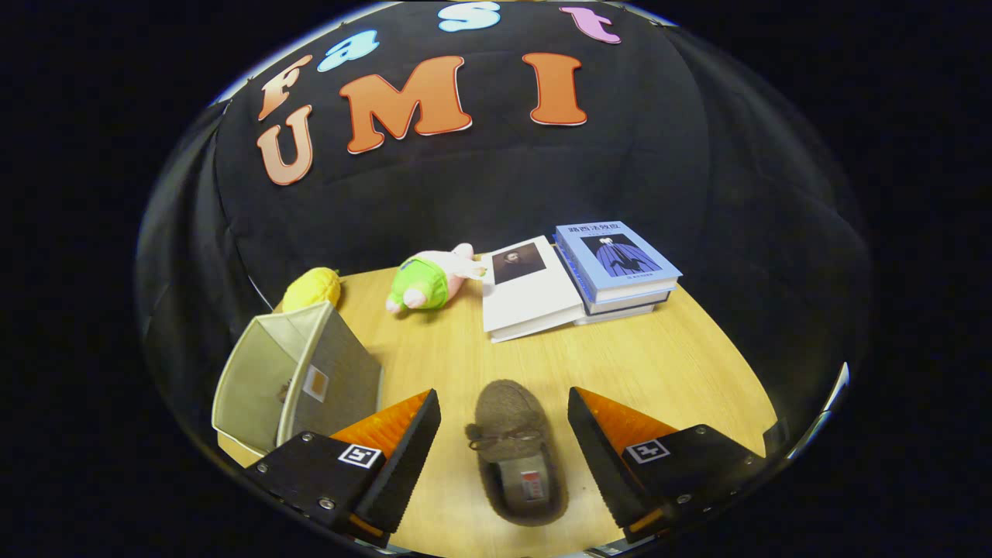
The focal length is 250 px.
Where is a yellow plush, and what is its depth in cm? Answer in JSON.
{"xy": [315, 289], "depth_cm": 47.5}
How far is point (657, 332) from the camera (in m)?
0.37
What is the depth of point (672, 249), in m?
0.78
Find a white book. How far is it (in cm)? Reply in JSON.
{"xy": [532, 303], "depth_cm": 40.1}
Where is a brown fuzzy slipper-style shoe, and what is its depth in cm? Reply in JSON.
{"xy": [511, 442], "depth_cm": 20.1}
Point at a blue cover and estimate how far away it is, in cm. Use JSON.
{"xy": [618, 262], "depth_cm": 38.8}
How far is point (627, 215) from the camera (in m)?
0.70
